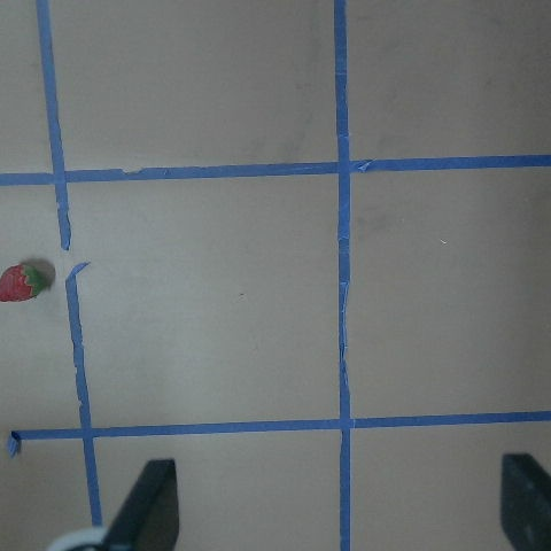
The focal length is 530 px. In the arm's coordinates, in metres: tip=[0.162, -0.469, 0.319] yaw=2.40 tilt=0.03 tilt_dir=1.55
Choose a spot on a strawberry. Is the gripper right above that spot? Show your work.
Strawberry: pixel (20, 284)
Going straight down, the gripper lands at: (304, 295)
Error right in the image ≈ -0.240 m
Error up in the image ≈ 0.020 m
Image right, in the arm's axes = (cos(yaw), sin(yaw)) = (cos(2.40), sin(2.40)) = (-0.737, 0.675)
Image up, in the arm's axes = (-sin(yaw), cos(yaw)) = (-0.675, -0.737)
Move = error right × image right + error up × image up = -0.240 × (-0.737, 0.675) + 0.020 × (-0.675, -0.737) = (0.163, -0.177) m
Target = tip + move = (0.162, -0.469) + (0.163, -0.177) = (0.325, -0.646) m
Length of the move = √(0.163² + (-0.177)²) = 0.241 m
Lined up (within 0.02 m)? 0.241 ≥ 0.02, so no
